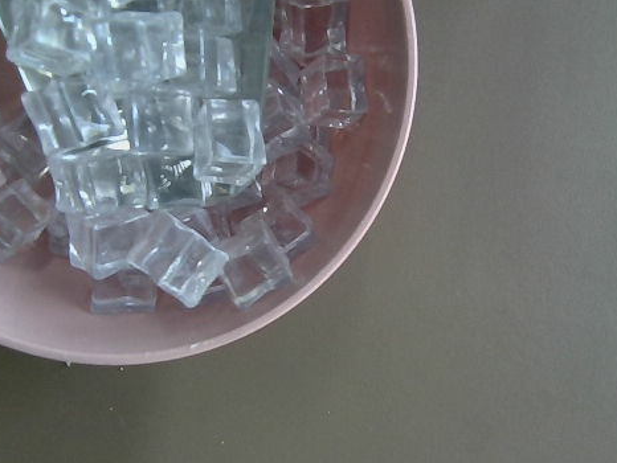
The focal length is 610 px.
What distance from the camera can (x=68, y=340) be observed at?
20.7cm

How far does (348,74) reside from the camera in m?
0.245

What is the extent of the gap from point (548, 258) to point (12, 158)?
0.245m

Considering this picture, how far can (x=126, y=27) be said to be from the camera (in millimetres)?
201

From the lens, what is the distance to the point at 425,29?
11.78 inches

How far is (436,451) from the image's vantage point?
0.985 feet

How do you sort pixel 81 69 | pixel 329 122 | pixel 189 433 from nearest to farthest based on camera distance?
pixel 81 69
pixel 329 122
pixel 189 433

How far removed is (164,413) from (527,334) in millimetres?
183

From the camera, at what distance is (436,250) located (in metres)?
0.300

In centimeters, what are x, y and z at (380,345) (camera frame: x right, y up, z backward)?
(3.6, -5.7, -29.9)

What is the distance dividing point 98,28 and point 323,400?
192 millimetres

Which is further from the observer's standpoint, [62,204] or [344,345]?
[344,345]

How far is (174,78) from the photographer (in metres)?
0.204

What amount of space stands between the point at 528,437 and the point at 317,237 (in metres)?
0.163

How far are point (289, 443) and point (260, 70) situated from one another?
181 mm

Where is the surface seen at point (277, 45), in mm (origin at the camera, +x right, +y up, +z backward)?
(-12, 74, -248)

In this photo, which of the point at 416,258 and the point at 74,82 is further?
the point at 416,258

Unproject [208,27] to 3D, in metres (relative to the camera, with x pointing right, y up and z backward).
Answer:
(-0.034, 0.069, -0.210)

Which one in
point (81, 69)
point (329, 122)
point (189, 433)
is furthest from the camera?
point (189, 433)

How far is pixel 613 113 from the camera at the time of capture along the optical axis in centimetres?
30.4

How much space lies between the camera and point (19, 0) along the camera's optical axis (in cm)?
20.3

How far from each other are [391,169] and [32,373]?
0.202m
